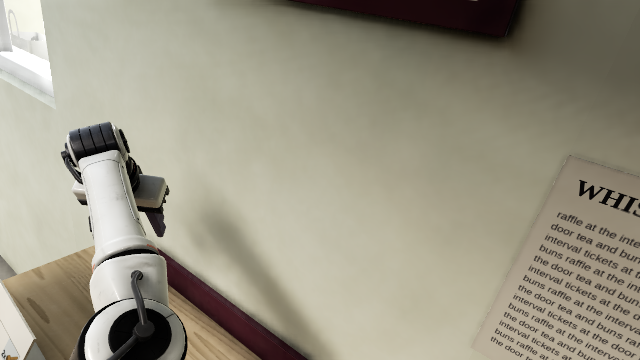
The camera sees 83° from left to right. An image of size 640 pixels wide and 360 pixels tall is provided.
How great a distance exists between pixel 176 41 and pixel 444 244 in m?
0.606

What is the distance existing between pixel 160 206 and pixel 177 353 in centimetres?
33.3

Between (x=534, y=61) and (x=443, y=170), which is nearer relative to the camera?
(x=534, y=61)

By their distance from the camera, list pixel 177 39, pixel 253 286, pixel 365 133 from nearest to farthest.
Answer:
1. pixel 365 133
2. pixel 177 39
3. pixel 253 286

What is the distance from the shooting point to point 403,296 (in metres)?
0.556

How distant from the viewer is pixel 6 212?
1.701 meters

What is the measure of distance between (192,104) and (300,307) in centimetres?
45.2

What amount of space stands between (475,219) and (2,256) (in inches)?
98.13

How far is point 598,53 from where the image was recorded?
0.352m

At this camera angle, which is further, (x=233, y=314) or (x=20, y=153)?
(x=20, y=153)

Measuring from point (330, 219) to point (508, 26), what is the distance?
0.363 metres

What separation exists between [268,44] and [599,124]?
0.449m

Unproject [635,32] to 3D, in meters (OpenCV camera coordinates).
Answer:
(0.291, -0.136, 0.333)

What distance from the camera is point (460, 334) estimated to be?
20.37 inches

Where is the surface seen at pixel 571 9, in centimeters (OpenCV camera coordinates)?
(24.7, -16.7, 35.4)

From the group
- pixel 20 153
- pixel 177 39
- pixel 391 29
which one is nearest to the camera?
pixel 391 29

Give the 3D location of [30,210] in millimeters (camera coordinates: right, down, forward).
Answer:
(-1192, 126, 1488)

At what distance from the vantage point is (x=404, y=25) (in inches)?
17.64

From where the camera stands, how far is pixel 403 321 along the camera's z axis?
0.568m

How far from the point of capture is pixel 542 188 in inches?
16.13

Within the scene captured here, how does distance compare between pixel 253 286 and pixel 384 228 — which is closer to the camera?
pixel 384 228

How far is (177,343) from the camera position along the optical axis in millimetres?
317

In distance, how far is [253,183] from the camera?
68.0cm
